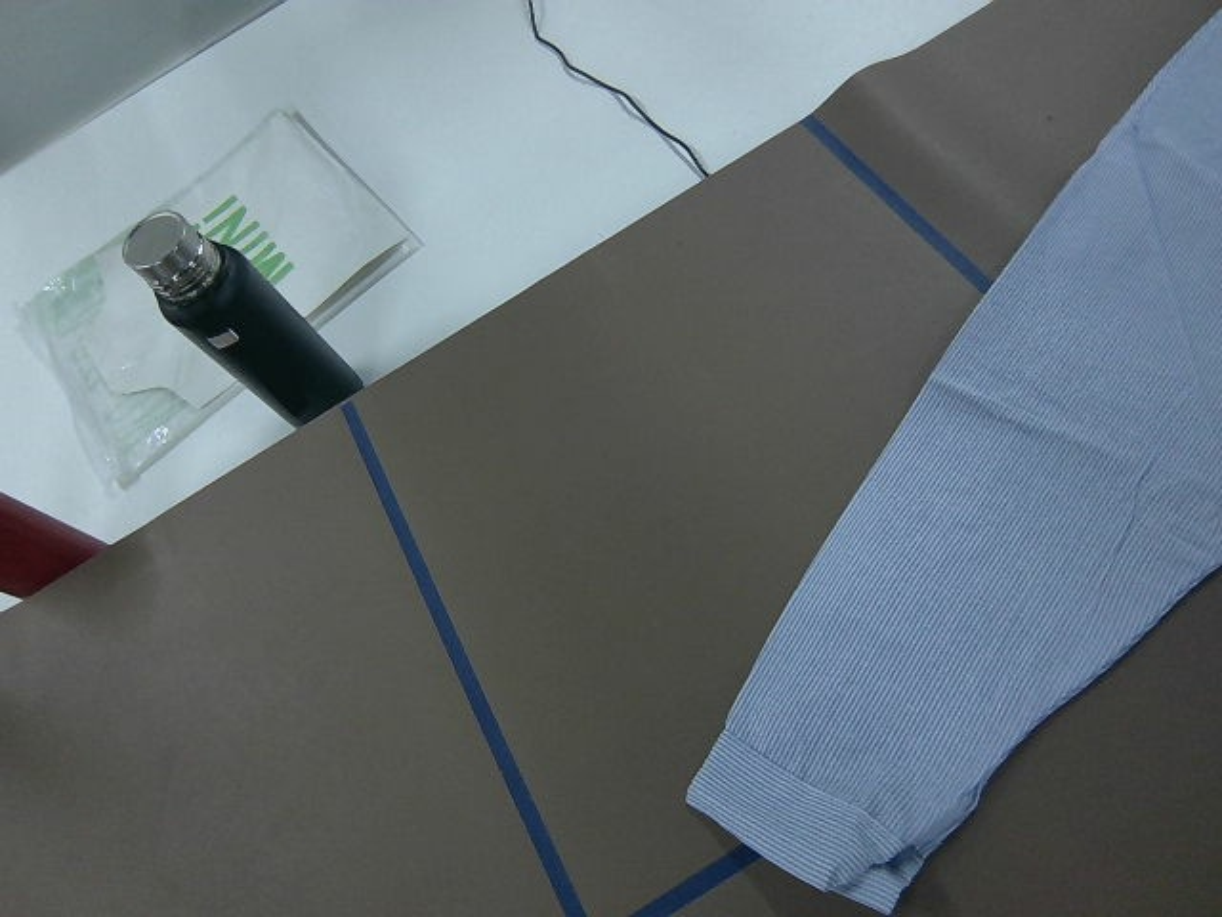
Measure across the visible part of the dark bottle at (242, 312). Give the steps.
True size ≈ 6.8 cm
Opposite edges: (205, 350), (270, 285)
Size in the image = √((270 - 205)² + (350 - 285)²) = 92 px
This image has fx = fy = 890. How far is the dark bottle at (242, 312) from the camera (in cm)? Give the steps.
Distance = focal length · true size / size in the image = 890 · 6.8 / 92 = 65.8 cm
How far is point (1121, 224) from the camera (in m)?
0.55
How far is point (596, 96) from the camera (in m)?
0.88
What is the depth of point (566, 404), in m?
0.60
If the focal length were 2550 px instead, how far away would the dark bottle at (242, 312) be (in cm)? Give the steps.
Distance = focal length · true size / size in the image = 2550 · 6.8 / 92 = 188.5 cm
